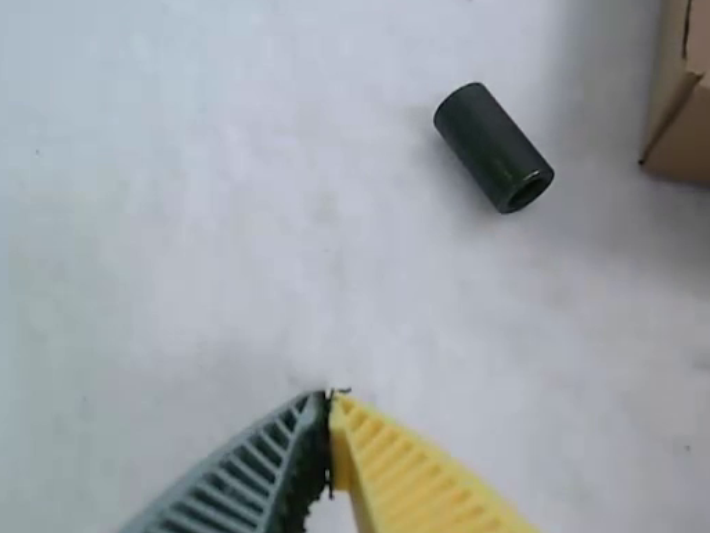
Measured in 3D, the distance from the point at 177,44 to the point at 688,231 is 172 millimetres.
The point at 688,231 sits 173 millimetres from the camera.
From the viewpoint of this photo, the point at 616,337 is 164 millimetres away.
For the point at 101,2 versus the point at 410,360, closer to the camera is the point at 410,360.
